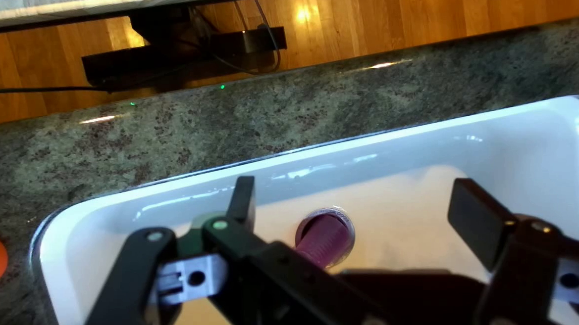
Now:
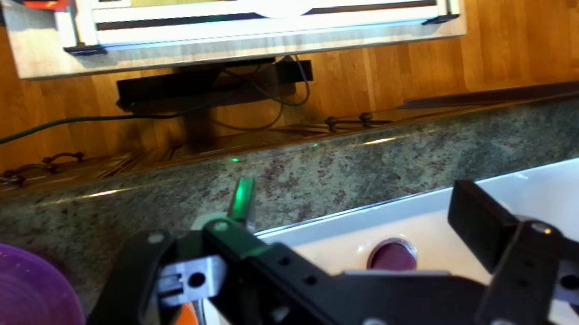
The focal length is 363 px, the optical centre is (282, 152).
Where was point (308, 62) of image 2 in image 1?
[281, 29]
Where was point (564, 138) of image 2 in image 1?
[479, 85]
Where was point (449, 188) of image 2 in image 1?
[325, 145]
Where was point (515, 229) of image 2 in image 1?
on the gripper
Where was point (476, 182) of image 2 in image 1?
[360, 138]
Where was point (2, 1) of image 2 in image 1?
out of view
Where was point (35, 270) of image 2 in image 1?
out of view
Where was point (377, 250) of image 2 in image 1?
[308, 220]
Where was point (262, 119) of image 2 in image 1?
hidden
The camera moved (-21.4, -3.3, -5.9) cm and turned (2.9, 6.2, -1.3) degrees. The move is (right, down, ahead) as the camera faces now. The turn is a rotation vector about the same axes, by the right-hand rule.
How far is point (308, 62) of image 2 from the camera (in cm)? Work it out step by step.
In image 1: (281, 29)
Lens distortion: small
With the camera's turn undone = (281, 29) rotated by (-2.9, -6.2, 1.3) degrees = (244, 48)
Shift in x = 244 - 308 = -64 px
Pixels from centre = 244 - 282 = -38 px
Depth = (focal length * move right - pixels from centre * move ahead) / shift = (363 * (-21.4) - (-38) * (-5.9)) / (-64) = (-7768.2 - 224.2) / (-64) = -7992.4 / (-64) = 124.9 cm
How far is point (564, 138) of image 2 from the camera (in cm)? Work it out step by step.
In image 1: (479, 85)
Lens distortion: small
With the camera's turn undone = (479, 85) rotated by (-2.9, -6.2, 1.3) degrees = (431, 111)
Shift in x = 431 - 564 = -133 px
Pixels from centre = 431 - 282 = 149 px
Depth = (focal length * move right - pixels from centre * move ahead) / shift = (363 * (-21.4) - 149 * (-5.9)) / (-133) = (-7768.2 - (-879.1)) / (-133) = -6889.1 / (-133) = 51.8 cm
